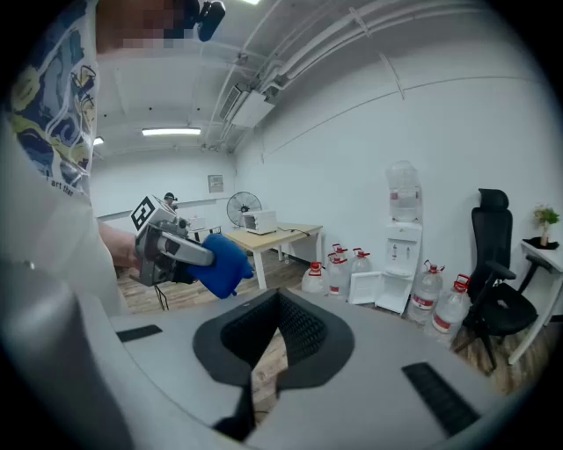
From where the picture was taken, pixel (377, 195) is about 122 cm away.
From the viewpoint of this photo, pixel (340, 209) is 161 cm away.
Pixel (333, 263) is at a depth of 124 cm.
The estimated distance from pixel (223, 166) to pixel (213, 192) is 94 cm.
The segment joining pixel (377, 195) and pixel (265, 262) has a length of 223 cm.
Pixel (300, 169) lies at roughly 203 cm from the camera.
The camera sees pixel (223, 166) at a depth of 398 cm.
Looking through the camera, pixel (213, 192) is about 389 cm away.
